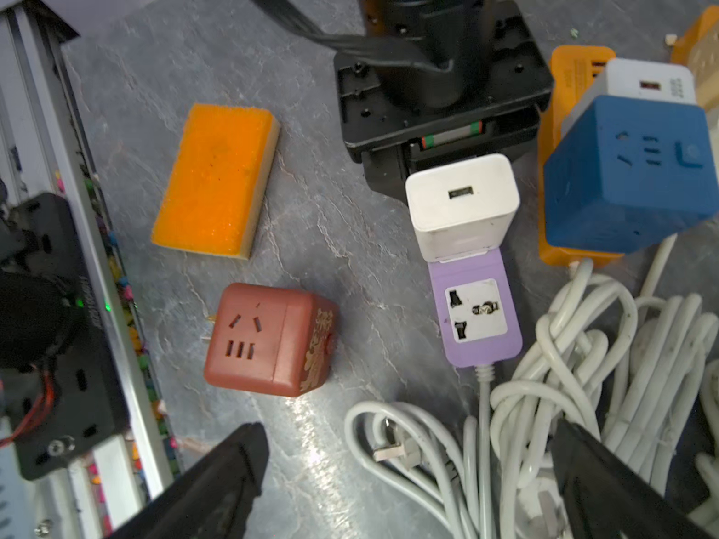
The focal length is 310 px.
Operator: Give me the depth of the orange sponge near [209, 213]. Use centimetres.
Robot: Roughly 23.5 cm
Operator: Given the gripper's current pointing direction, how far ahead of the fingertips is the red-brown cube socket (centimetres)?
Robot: Roughly 8.0 cm
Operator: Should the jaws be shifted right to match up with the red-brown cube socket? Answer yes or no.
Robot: No
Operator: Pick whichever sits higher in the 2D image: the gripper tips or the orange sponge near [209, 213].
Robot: The orange sponge near [209, 213]
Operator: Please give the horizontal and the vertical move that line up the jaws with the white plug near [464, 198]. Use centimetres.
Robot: Right 2.8 cm, then up 4.9 cm
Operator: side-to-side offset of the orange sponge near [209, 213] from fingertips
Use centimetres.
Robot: Left 15.1 cm
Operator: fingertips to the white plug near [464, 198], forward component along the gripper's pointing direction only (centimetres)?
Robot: Roughly 9.0 cm
